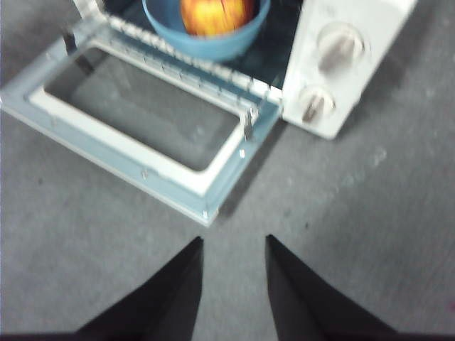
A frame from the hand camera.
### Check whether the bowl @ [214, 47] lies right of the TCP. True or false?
false

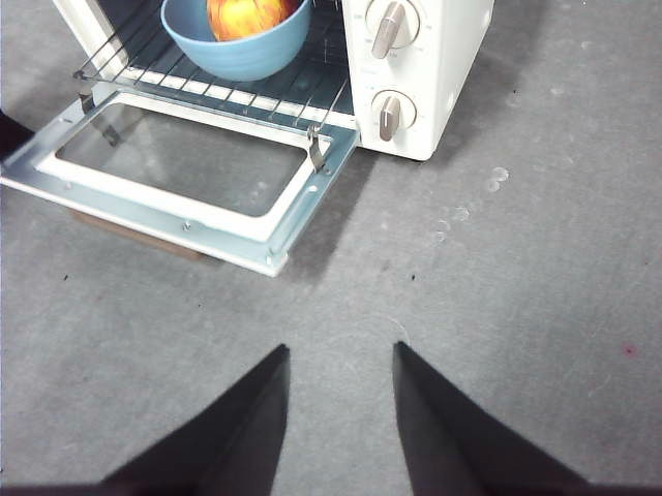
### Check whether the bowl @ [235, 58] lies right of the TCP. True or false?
false

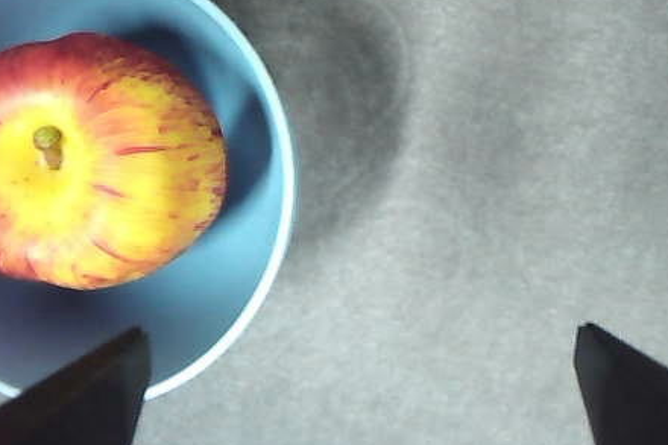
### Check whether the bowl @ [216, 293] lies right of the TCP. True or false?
false

